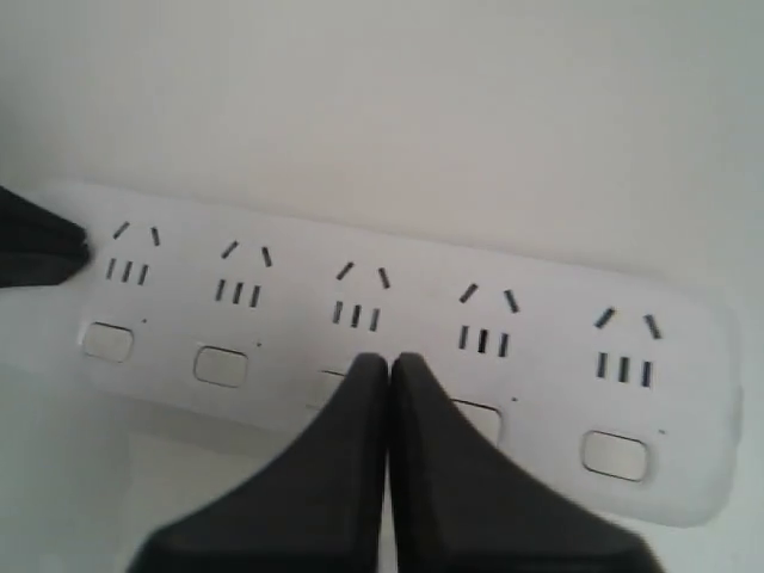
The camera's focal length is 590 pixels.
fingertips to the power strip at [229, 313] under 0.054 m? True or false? False
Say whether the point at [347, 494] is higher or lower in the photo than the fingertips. Lower
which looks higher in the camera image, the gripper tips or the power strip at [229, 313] The power strip at [229, 313]
